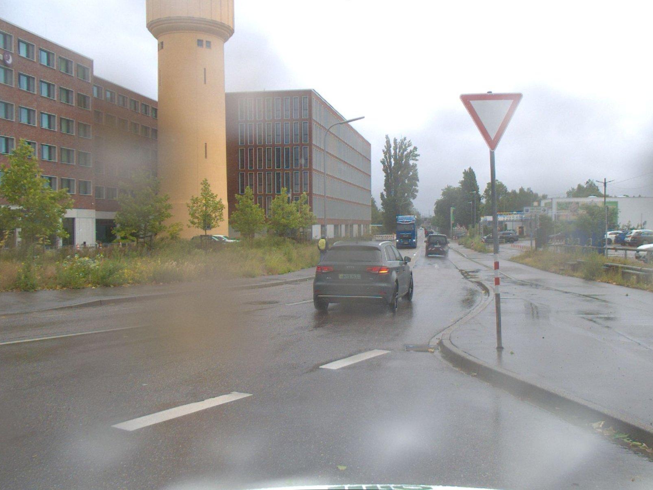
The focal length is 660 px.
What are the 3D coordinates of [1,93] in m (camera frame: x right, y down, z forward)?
(-29.50, -13.12, 60.59)

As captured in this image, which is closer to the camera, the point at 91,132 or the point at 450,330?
the point at 450,330

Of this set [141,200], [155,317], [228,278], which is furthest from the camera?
[141,200]

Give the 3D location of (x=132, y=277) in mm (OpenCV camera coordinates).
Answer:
(-5732, 929, 19706)

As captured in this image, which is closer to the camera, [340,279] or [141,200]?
[340,279]

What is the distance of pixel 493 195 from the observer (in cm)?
4389

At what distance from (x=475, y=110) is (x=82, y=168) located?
233ft

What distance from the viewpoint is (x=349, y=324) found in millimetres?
11255

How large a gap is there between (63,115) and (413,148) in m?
68.3

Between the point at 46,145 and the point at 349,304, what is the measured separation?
6184 cm

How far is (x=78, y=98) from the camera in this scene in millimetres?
72000

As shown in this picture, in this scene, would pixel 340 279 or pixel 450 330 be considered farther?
pixel 340 279

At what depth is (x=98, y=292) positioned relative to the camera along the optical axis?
1902cm

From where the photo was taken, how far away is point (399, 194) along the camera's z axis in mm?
8889

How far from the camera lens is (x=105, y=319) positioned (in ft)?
39.4

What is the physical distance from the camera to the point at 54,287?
17883mm

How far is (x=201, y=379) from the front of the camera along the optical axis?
6978 mm

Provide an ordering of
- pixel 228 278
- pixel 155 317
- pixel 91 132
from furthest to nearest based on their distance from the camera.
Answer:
pixel 91 132 → pixel 228 278 → pixel 155 317

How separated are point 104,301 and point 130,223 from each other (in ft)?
77.1

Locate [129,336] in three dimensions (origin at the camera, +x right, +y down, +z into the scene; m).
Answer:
(-2.97, 1.32, 10.02)

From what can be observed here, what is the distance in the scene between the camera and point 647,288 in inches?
662

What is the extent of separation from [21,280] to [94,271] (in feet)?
7.24

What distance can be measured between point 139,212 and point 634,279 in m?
26.9
